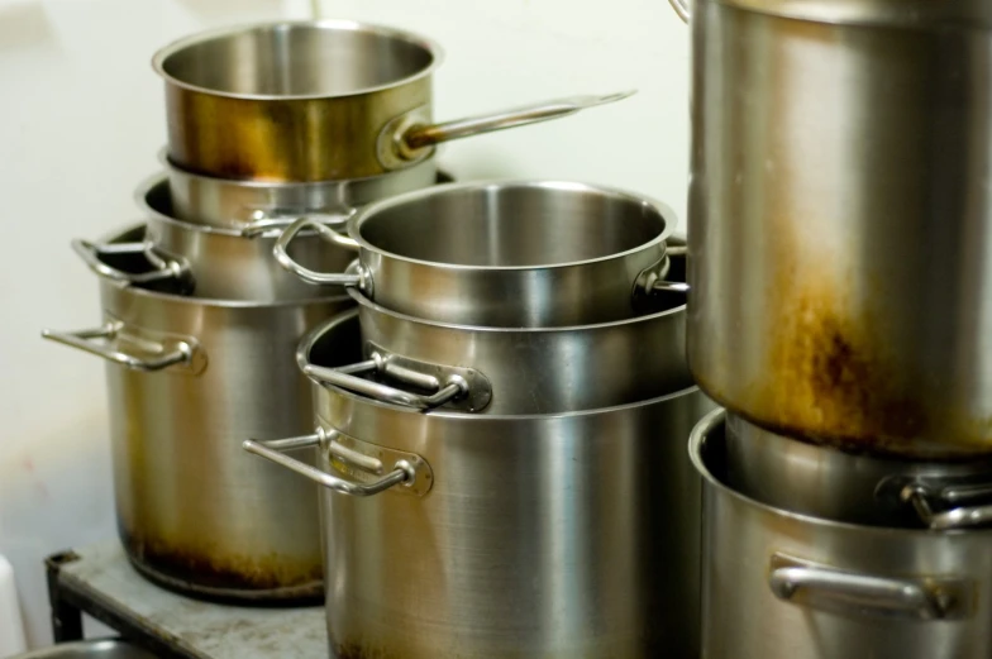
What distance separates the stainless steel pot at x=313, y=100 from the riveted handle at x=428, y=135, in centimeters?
12.4 centimeters
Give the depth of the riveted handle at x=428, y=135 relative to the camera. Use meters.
2.258 meters
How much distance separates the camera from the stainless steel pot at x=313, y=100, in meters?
2.200 meters
